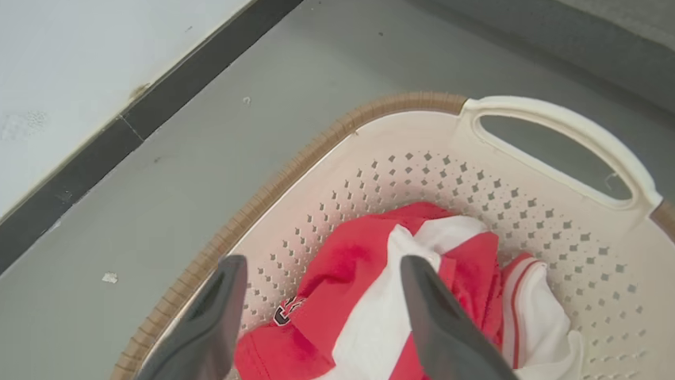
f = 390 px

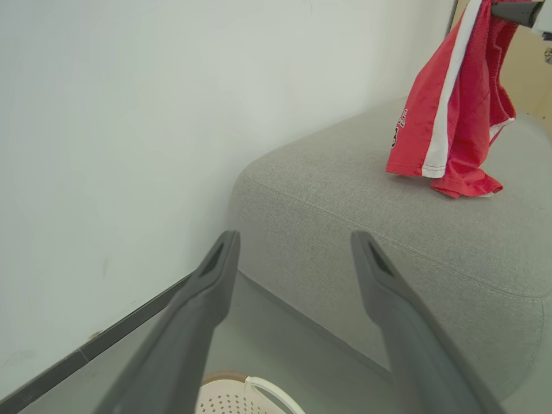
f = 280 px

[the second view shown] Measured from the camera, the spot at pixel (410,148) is 39.5 cm away.
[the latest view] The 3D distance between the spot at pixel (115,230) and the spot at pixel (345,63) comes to 77.2 cm.
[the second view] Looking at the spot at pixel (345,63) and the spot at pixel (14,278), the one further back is the spot at pixel (345,63).
